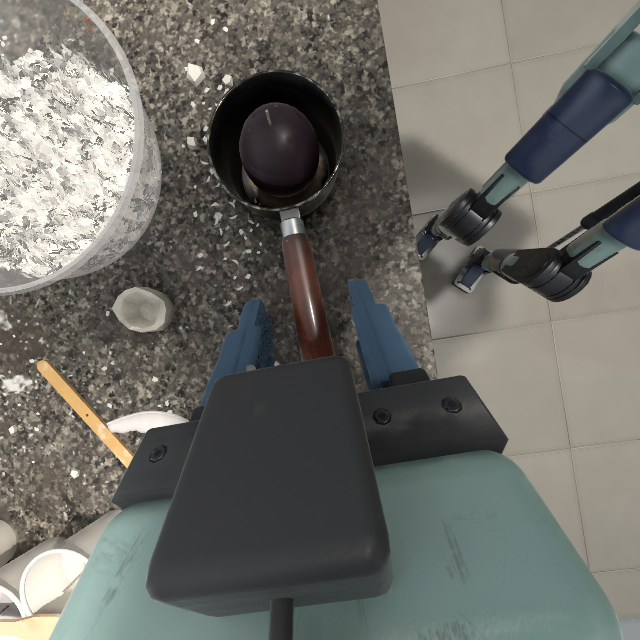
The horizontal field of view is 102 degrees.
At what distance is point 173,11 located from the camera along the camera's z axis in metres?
0.191

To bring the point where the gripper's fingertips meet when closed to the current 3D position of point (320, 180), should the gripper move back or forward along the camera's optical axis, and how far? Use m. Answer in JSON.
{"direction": "forward", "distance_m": 0.028}

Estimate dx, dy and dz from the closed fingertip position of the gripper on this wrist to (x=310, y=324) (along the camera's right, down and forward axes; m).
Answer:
(0.001, 0.009, -0.010)

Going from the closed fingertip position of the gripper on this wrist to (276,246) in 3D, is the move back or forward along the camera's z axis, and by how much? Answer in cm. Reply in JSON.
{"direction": "forward", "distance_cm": 3.3}

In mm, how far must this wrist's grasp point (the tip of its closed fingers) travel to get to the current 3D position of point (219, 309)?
79

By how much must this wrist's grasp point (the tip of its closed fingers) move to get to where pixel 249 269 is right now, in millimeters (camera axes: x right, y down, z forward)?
(-46, -31, 35)

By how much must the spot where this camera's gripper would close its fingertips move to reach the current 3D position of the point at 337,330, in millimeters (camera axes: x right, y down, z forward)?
(20, 15, 32)

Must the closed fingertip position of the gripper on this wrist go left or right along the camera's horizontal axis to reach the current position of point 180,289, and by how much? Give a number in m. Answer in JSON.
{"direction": "left", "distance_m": 0.100}

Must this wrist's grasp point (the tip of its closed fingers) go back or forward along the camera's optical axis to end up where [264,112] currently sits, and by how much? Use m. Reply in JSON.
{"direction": "back", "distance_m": 0.018}

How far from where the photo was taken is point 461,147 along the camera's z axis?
0.901 meters

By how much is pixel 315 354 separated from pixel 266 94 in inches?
6.65

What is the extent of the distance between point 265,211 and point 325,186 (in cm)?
4.0

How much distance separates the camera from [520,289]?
0.901 metres

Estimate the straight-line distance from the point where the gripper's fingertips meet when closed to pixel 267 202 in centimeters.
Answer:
9.1

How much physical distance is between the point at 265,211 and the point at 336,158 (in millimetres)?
64

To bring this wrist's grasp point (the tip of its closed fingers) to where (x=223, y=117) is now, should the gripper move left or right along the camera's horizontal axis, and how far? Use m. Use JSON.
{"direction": "left", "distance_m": 0.054}

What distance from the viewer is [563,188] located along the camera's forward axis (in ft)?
2.906

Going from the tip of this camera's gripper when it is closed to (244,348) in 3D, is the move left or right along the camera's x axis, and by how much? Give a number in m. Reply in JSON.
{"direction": "left", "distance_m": 0.027}

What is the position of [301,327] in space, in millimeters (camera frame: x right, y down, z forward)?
(-11, 4, 150)

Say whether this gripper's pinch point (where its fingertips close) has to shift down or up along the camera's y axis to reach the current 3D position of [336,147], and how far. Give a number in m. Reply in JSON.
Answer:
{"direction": "up", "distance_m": 0.107}
